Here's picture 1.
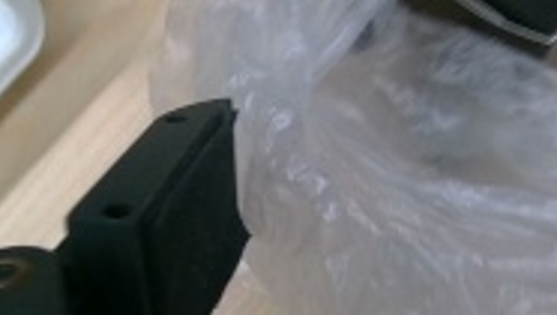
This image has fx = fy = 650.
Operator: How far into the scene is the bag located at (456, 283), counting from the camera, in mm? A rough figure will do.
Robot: 170 mm
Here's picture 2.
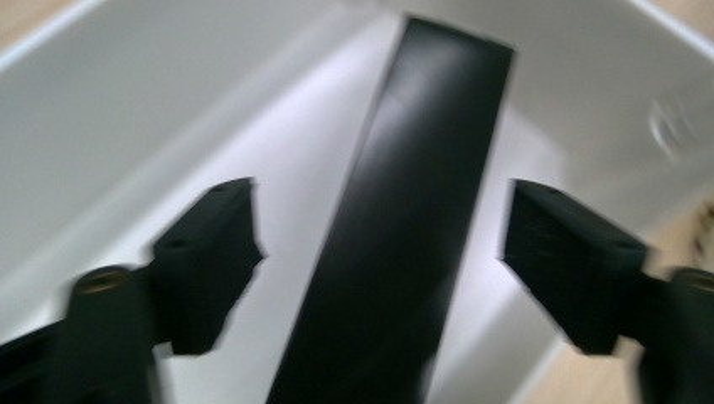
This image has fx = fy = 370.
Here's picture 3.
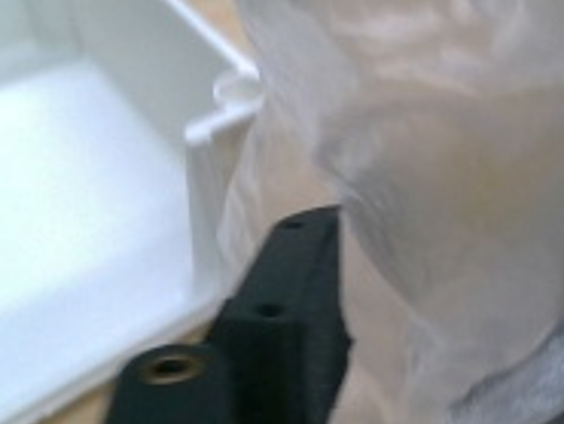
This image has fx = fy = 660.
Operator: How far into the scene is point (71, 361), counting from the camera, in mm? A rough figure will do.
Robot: 250 mm
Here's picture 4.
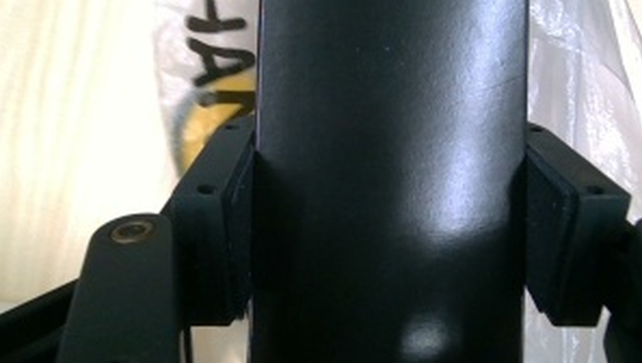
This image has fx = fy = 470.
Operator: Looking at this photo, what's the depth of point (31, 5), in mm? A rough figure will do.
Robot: 256 mm
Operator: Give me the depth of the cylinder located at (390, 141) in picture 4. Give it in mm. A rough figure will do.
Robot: 89 mm
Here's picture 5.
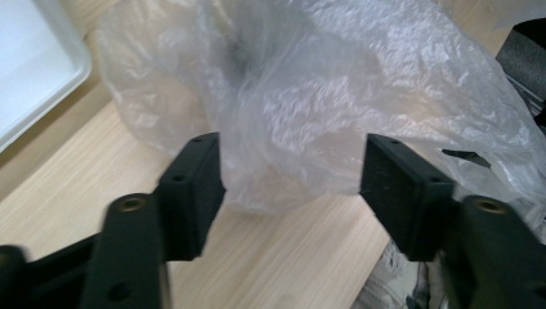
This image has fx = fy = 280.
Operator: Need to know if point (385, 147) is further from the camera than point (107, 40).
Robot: No
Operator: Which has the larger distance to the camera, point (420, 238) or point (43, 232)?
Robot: Point (43, 232)
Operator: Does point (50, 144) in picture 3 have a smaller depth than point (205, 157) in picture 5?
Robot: No
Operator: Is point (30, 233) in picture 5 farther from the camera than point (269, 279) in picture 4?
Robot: Yes
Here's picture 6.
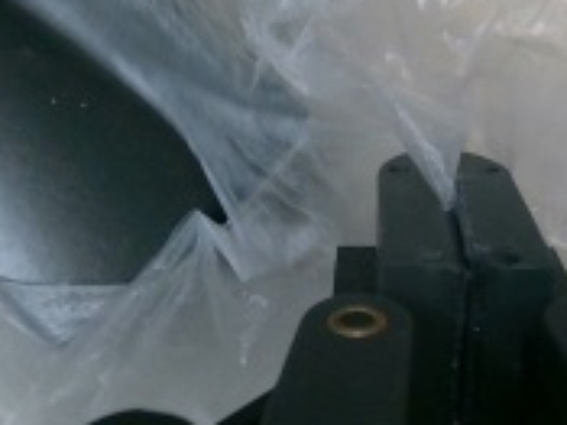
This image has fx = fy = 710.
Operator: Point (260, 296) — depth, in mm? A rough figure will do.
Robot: 144 mm
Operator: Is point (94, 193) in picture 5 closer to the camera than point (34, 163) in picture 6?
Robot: No
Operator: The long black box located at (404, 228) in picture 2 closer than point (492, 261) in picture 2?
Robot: Yes
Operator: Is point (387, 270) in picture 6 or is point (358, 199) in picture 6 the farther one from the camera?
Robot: Point (358, 199) in picture 6
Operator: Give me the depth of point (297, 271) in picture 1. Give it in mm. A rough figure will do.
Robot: 179 mm
